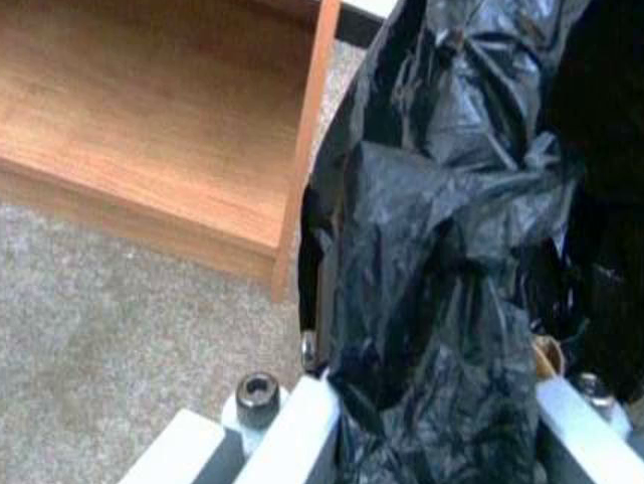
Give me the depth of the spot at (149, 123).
Its depth is about 0.535 metres.
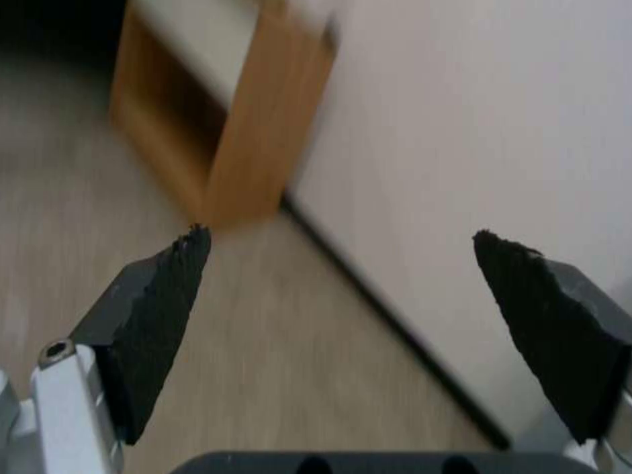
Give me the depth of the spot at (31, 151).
Its depth is about 0.631 metres.
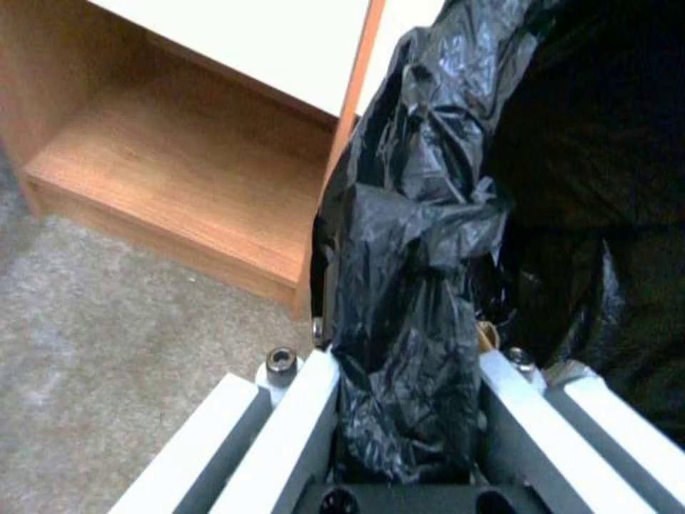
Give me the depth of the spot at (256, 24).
Its depth is about 0.289 metres.
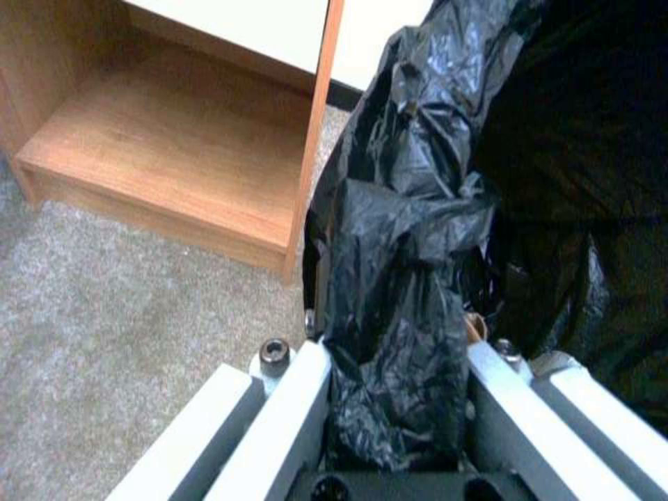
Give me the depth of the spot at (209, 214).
Its depth is about 0.485 metres.
